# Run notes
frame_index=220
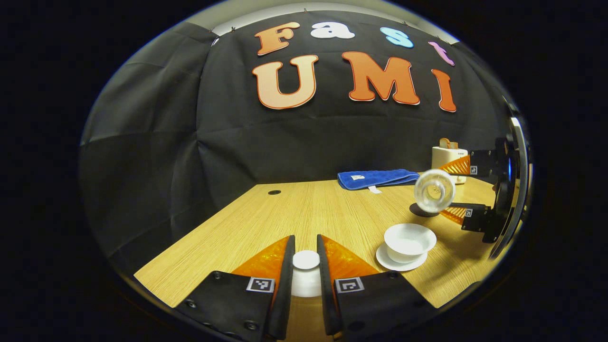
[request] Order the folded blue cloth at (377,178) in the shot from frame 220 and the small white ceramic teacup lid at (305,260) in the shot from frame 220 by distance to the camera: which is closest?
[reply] The nearer one is the small white ceramic teacup lid.
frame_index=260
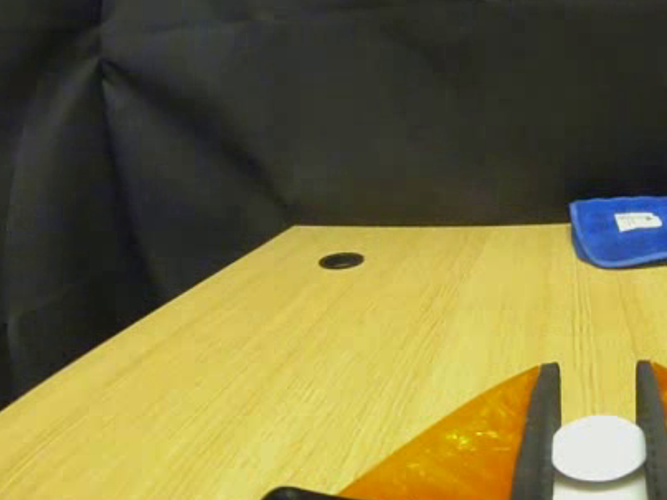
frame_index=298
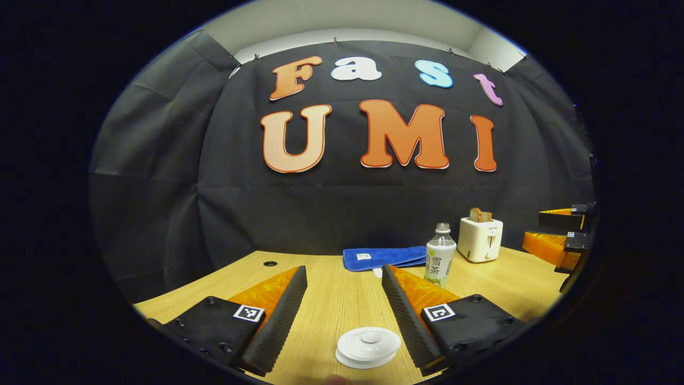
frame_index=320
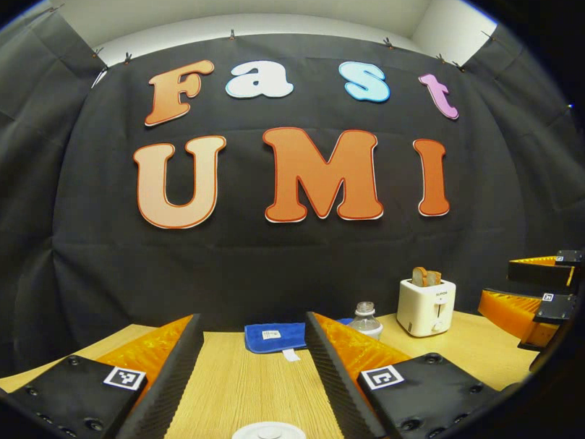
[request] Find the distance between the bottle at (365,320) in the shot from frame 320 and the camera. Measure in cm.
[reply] 29.3 cm.
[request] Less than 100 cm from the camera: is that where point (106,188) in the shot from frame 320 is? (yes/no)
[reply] yes
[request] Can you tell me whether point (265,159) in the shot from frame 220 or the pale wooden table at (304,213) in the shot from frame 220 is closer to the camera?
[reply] The pale wooden table at (304,213) in the shot from frame 220 is closer to the camera.
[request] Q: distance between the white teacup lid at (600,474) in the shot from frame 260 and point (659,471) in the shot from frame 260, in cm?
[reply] It comes to 1.4 cm.
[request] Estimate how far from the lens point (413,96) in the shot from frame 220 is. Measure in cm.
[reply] Looks like 51.1 cm.
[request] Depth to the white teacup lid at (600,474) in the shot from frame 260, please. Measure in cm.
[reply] Estimated at 9.7 cm.
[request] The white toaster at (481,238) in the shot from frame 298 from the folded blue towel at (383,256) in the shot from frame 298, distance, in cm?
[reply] Estimated: 35.5 cm.
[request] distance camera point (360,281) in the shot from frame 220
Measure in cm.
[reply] Maybe 6.1 cm.
